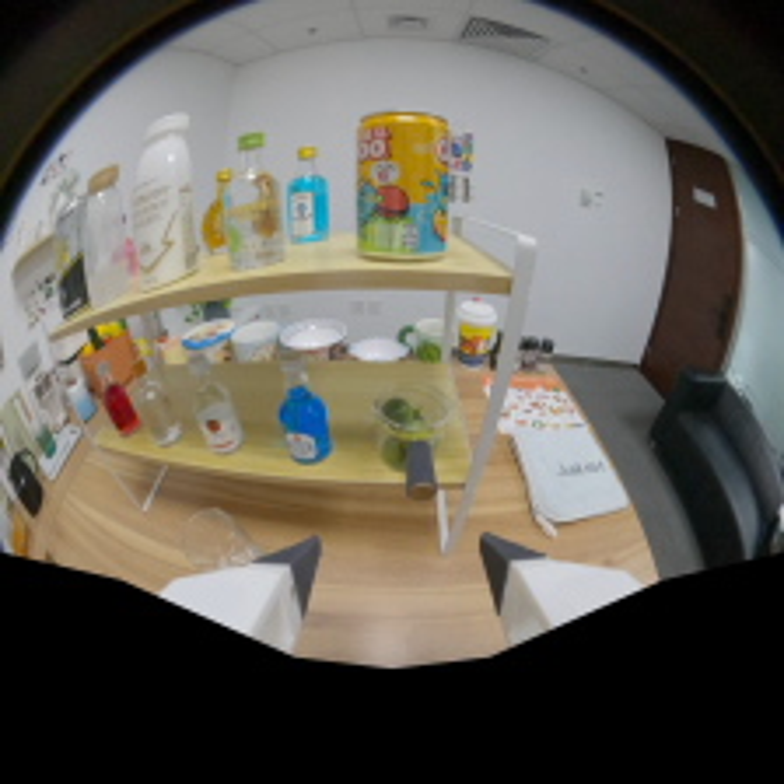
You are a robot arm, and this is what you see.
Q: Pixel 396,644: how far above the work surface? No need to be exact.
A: 0 mm.
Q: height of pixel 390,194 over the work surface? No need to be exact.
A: 371 mm.
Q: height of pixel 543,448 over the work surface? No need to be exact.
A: 21 mm.
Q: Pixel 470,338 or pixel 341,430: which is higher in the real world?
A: Pixel 341,430.
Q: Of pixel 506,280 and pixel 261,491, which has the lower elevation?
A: Pixel 261,491.
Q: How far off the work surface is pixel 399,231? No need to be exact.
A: 350 mm.
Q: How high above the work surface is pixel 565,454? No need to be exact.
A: 20 mm.
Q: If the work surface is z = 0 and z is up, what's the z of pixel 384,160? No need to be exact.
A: 391 mm.
